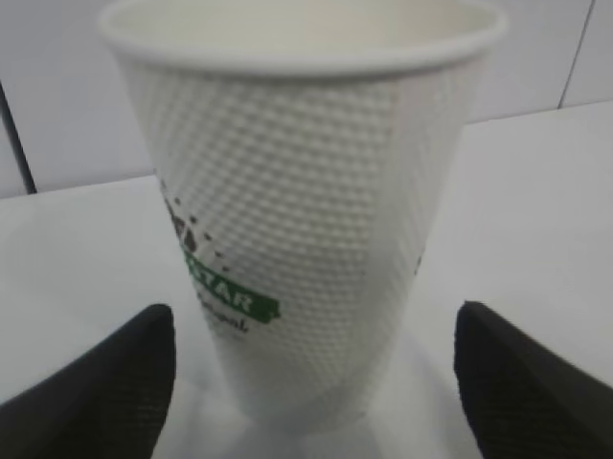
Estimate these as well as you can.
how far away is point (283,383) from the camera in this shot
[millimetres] about 130 mm
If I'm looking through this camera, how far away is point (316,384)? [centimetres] about 13.1 cm
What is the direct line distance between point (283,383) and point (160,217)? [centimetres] about 14.2 cm
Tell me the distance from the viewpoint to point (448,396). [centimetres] about 15.6 cm
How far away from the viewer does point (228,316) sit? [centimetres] about 11.8 cm
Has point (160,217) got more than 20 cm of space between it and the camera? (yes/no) yes
